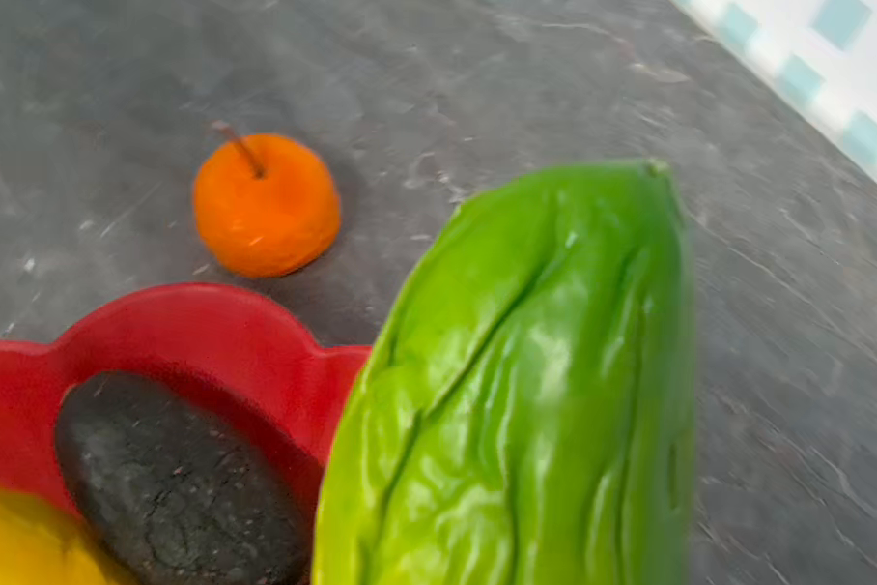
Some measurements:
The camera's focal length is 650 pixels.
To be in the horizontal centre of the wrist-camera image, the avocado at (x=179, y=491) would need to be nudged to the right.
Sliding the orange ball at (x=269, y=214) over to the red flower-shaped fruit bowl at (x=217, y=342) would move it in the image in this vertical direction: down.
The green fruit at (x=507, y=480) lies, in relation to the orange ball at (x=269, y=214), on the right side of it in the image.
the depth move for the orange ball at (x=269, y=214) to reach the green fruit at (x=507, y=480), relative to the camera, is closer
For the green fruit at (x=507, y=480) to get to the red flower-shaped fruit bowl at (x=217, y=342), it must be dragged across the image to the left.
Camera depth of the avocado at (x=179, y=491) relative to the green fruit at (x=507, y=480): farther.
